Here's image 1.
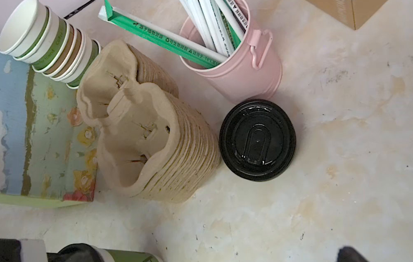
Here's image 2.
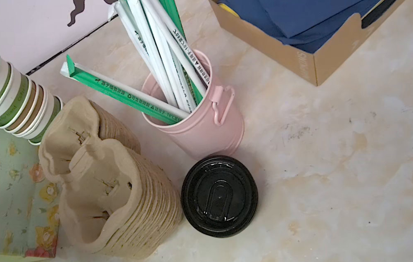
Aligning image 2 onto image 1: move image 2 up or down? up
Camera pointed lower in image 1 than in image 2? yes
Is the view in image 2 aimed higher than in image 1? yes
